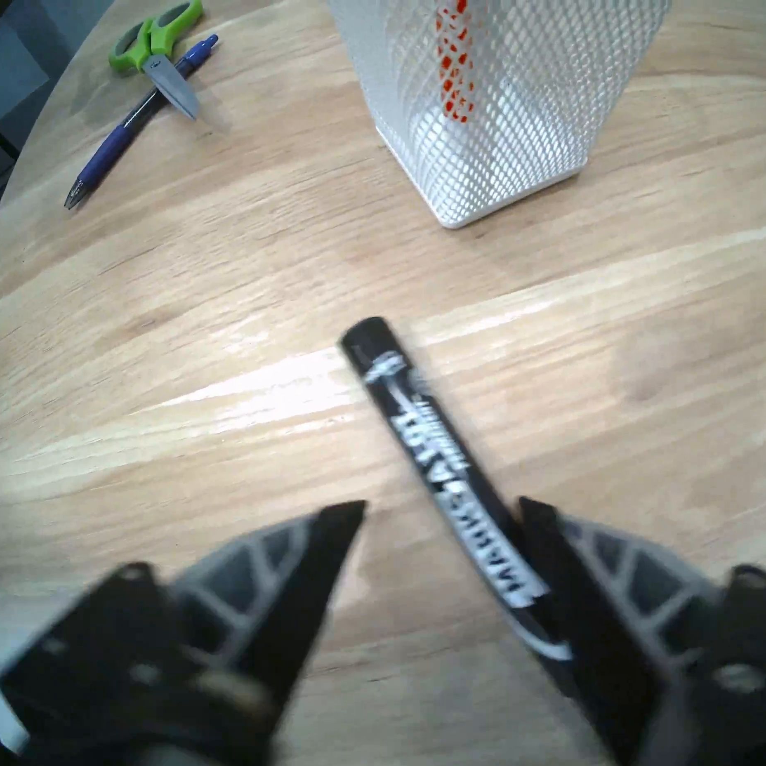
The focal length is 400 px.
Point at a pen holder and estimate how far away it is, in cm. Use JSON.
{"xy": [492, 97], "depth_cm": 9.6}
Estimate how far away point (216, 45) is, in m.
0.207
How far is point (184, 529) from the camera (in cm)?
13.4
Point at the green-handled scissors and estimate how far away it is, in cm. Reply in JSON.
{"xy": [143, 49], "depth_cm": 19.4}
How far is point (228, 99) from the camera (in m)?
0.189
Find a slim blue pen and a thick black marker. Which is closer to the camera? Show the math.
Slim blue pen: pixel (191, 61), depth ≈ 19.4 cm
Thick black marker: pixel (481, 521), depth ≈ 10.7 cm
Compare the depths: 10.7 < 19.4
Closer: thick black marker
